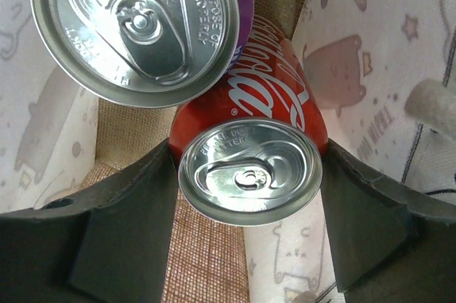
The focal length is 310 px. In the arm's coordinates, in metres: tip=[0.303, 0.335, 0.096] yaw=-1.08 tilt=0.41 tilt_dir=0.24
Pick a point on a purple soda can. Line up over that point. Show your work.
Purple soda can: pixel (141, 15)
Spot straight below the gripper: (250, 148)
Gap right in the picture: about -0.032 m
Gap up in the picture: about 0.069 m
Picture right, in the arm's axes = (cos(yaw), sin(yaw)) = (cos(-1.08), sin(-1.08)) = (0.471, -0.882)
Picture up, in the arm's axes = (-sin(yaw), cos(yaw)) = (0.882, 0.471)
Move = gap right * picture right + gap up * picture up = -0.032 * (0.471, -0.882) + 0.069 * (0.882, 0.471) = (0.046, 0.061) m
Goal = tip + move = (0.303, 0.335) + (0.046, 0.061) = (0.349, 0.396) m
Length of the move = sqrt(0.046^2 + 0.061^2) = 0.076 m
Lined up to begin with (within 0.02 m)? 0.076 >= 0.02, so no
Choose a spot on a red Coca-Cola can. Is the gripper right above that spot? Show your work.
Red Coca-Cola can: pixel (248, 140)
Spot straight below the gripper: (250, 148)
Gap right in the picture: about -0.003 m
Gap up in the picture: about 0.026 m
Picture right, in the arm's axes = (cos(yaw), sin(yaw)) = (cos(-1.08), sin(-1.08)) = (0.471, -0.882)
Picture up, in the arm's axes = (-sin(yaw), cos(yaw)) = (0.882, 0.471)
Move = gap right * picture right + gap up * picture up = -0.003 * (0.471, -0.882) + 0.026 * (0.882, 0.471) = (0.022, 0.015) m
Goal = tip + move = (0.303, 0.335) + (0.022, 0.015) = (0.325, 0.350) m
Length of the move = sqrt(0.022^2 + 0.015^2) = 0.027 m
Lined up (within 0.02 m)? 0.027 >= 0.02, so no
